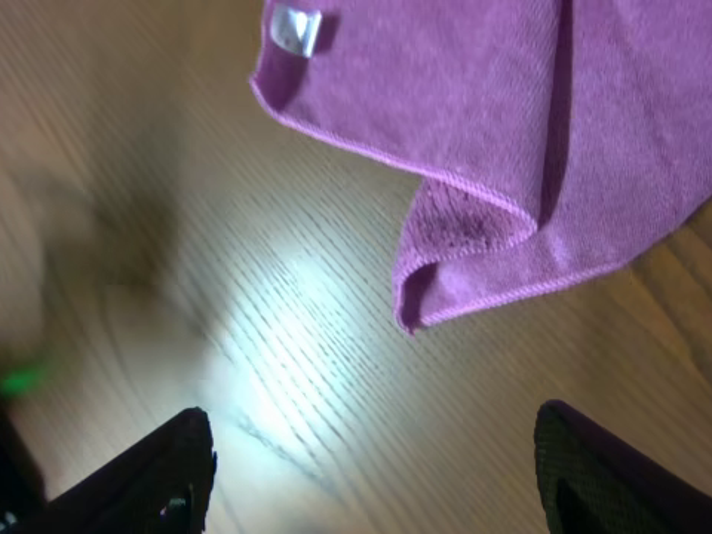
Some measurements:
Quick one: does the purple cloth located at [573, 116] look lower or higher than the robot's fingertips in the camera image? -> higher
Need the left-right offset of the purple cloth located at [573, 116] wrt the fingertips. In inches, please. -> 3.6 right
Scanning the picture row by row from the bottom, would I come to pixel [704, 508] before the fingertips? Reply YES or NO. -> YES
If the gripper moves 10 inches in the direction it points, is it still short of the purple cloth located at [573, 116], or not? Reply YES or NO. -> NO
